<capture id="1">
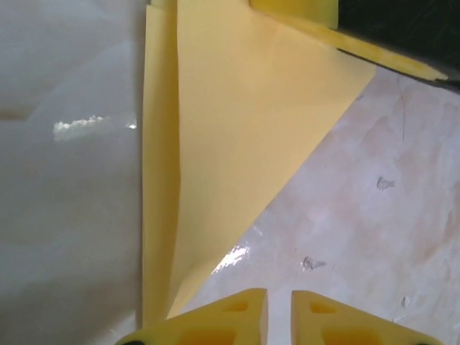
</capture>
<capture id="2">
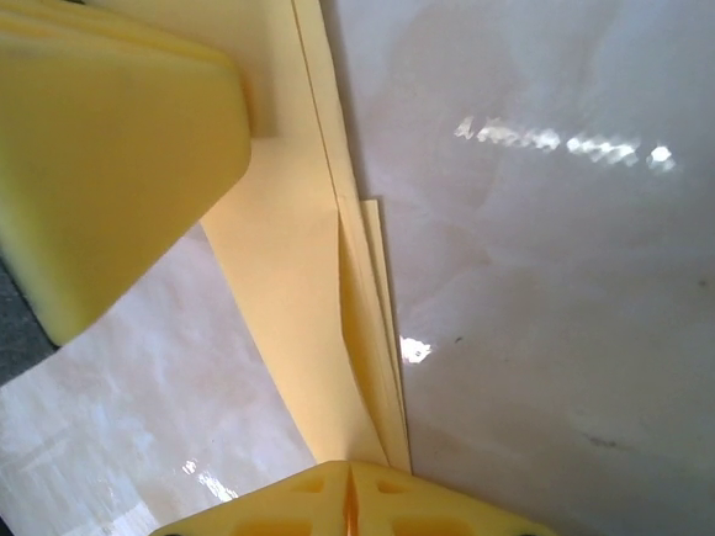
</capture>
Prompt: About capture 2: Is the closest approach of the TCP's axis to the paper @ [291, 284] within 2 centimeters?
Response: no

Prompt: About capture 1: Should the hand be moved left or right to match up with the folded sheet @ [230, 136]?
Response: left

